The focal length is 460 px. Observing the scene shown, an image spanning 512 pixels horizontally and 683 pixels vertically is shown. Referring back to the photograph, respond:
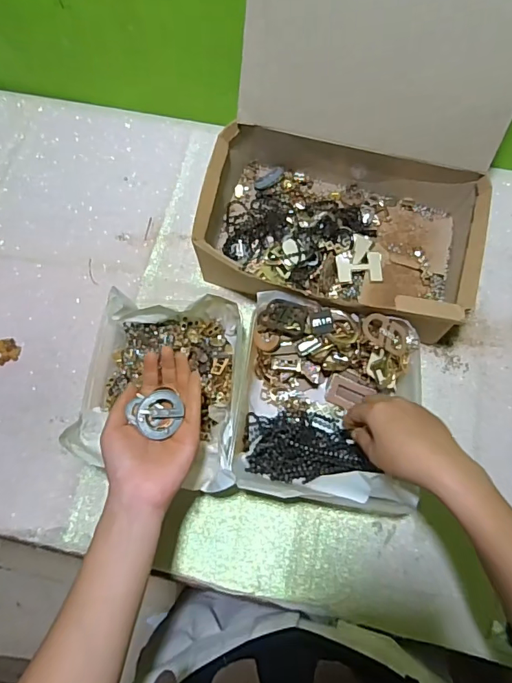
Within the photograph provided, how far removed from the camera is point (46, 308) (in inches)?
24.19

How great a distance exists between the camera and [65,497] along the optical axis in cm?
56.7

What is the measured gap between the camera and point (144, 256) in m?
0.632

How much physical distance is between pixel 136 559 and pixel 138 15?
594mm

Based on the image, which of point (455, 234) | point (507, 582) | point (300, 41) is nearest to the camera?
point (507, 582)

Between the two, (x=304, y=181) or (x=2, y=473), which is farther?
(x=304, y=181)

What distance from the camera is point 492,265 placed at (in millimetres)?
597

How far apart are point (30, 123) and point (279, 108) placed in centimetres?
40.9

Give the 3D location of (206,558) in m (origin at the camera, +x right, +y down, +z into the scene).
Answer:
(-0.051, 0.226, 0.531)

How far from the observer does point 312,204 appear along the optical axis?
2.043ft

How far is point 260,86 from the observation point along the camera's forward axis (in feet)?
1.702

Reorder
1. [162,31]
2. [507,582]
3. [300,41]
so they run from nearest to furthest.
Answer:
1. [507,582]
2. [300,41]
3. [162,31]

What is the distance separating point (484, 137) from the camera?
0.486 meters

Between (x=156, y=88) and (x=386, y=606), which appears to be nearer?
(x=386, y=606)

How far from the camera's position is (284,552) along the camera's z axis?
52.9 cm

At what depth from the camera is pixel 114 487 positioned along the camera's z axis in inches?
16.13

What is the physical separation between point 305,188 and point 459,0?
0.288m

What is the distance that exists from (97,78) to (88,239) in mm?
245

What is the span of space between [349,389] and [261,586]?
227 mm

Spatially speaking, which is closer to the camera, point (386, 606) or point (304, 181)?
point (386, 606)

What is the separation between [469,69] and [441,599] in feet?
1.810

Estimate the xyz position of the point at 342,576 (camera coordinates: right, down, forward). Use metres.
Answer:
(0.092, 0.241, 0.516)

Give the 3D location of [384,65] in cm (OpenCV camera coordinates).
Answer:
(14.1, -30.5, 46.3)
